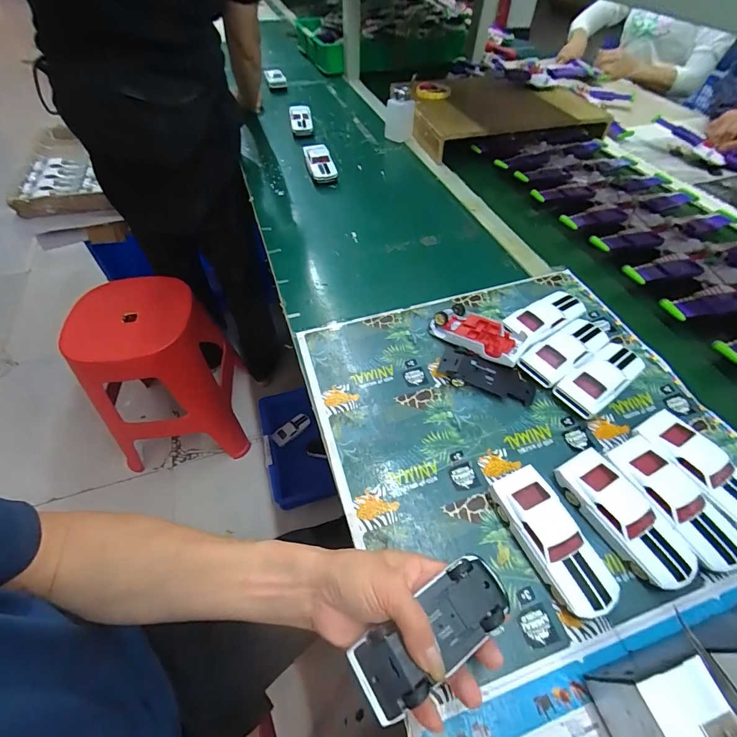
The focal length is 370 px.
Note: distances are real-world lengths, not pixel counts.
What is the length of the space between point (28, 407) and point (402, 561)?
1841 millimetres

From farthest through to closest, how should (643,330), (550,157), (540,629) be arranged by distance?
(550,157)
(643,330)
(540,629)

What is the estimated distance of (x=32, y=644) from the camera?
26.4cm

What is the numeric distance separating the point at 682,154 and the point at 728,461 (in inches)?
32.22

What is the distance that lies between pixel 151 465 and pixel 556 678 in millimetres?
1245

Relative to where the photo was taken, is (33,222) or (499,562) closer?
(499,562)

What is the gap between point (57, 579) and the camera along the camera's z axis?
300 mm

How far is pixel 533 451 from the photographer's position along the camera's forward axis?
0.425 metres

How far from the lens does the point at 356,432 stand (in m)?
0.441

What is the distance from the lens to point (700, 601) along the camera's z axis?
33.6cm

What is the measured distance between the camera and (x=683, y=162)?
0.832 m

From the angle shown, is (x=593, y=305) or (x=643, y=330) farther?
(x=643, y=330)

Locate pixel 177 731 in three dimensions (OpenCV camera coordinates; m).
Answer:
(-0.194, 0.370, 0.380)

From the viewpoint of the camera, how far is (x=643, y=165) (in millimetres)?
812

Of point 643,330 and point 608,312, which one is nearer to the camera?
point 608,312

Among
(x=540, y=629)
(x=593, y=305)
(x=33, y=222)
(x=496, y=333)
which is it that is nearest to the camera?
(x=540, y=629)

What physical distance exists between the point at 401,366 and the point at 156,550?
331 mm

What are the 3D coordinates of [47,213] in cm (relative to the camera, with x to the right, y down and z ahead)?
(-89.0, -42.9, 103.4)

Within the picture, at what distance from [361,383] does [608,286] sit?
50.7 cm

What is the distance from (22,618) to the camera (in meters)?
0.262

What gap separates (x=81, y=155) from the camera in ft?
4.128

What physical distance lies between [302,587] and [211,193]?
920 mm

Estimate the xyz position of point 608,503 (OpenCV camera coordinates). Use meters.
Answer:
(0.229, 0.128, 0.355)
